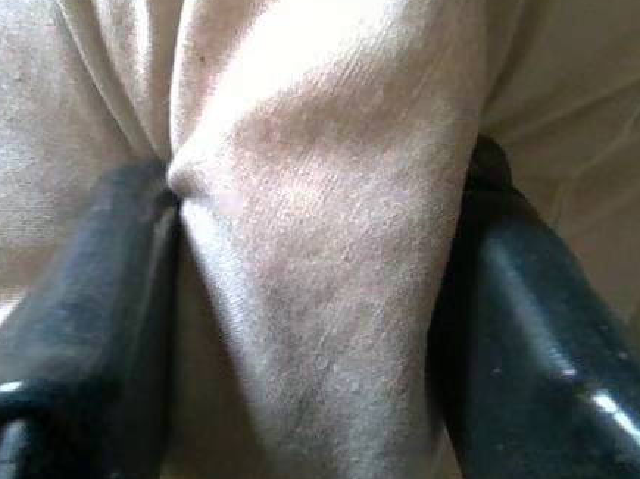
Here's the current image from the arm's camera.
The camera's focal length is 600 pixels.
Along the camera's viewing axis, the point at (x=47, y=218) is 9 cm out.
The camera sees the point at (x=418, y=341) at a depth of 6 cm.
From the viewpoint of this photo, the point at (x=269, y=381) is 7 cm away.
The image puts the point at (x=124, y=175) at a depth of 8 cm.
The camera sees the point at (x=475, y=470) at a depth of 6 cm.
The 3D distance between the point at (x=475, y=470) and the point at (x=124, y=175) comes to 6 cm.
